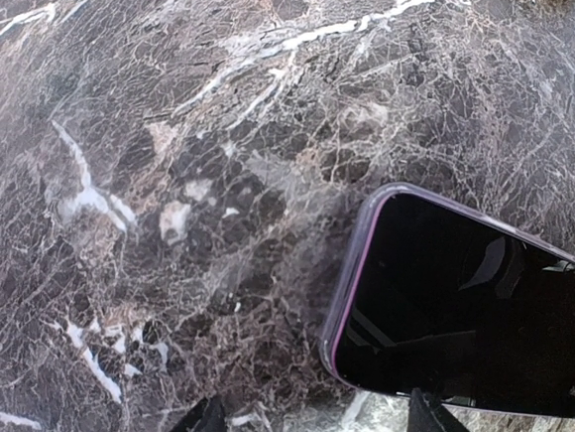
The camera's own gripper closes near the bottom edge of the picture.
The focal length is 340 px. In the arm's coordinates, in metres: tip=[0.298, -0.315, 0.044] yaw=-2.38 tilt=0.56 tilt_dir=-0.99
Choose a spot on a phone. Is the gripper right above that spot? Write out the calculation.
Phone: pixel (457, 306)
Where the gripper would land: (308, 384)
Offset right in the picture: about 0.052 m
Offset up in the picture: about 0.030 m
Picture right, in the arm's axes = (cos(yaw), sin(yaw)) = (cos(-2.38), sin(-2.38)) = (-0.724, -0.690)
Picture up, in the arm's axes = (-sin(yaw), cos(yaw)) = (0.690, -0.724)
Move = offset right * picture right + offset up * picture up = 0.052 * (-0.724, -0.690) + 0.030 * (0.690, -0.724) = (-0.017, -0.058) m
Goal = tip + move = (0.298, -0.315) + (-0.017, -0.058) = (0.281, -0.373) m
Length of the move = sqrt((-0.017)^2 + (-0.058)^2) = 0.060 m
Lined up (within 0.02 m)? 0.060 >= 0.02, so no
